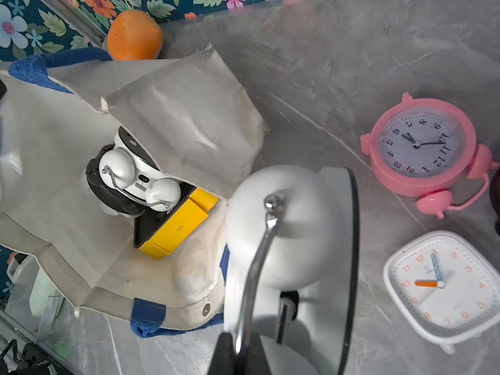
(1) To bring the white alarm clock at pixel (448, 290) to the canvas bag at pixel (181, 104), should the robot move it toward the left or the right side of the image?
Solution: left
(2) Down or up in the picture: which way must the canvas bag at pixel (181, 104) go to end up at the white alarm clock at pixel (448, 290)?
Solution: down
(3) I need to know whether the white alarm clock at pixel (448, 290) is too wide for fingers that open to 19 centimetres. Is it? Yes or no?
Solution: no
